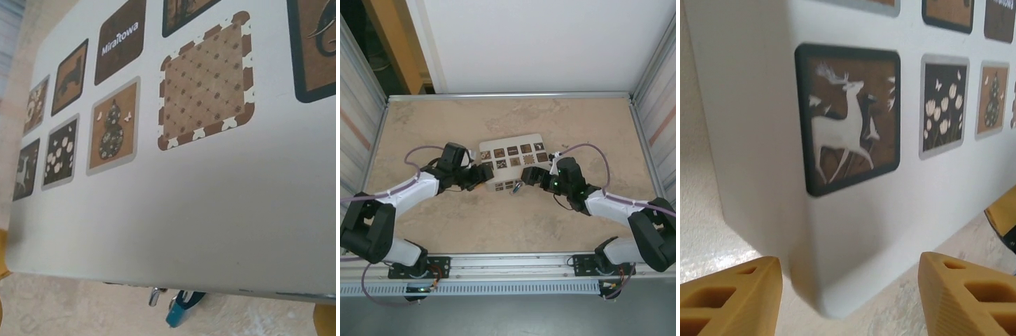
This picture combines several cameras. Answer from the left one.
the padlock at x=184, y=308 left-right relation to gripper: right
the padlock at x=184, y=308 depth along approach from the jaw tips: 7.0 centimetres
